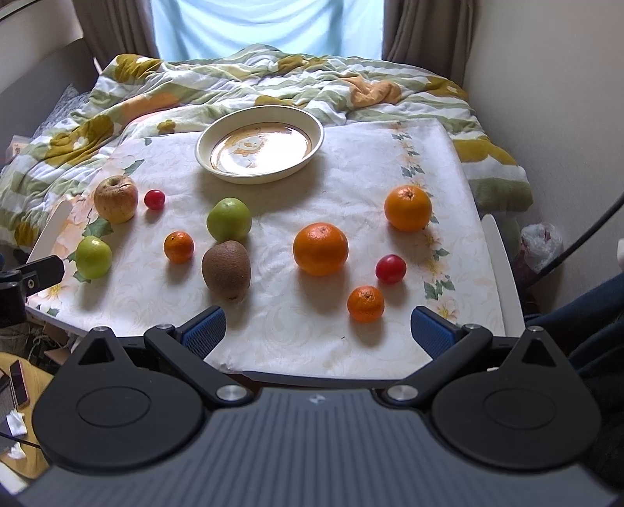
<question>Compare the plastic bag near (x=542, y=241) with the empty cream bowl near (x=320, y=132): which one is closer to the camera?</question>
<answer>The empty cream bowl.</answer>
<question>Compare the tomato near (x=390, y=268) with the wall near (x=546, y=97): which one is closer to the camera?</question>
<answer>The tomato.</answer>
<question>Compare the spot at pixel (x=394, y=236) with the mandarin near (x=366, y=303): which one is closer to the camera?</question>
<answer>The mandarin near (x=366, y=303).</answer>
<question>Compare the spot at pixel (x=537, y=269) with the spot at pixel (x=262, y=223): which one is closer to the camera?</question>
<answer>The spot at pixel (x=262, y=223).</answer>
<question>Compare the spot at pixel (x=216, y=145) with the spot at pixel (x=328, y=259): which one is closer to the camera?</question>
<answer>The spot at pixel (x=328, y=259).</answer>
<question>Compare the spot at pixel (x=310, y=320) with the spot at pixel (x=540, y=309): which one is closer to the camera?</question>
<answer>The spot at pixel (x=310, y=320).</answer>
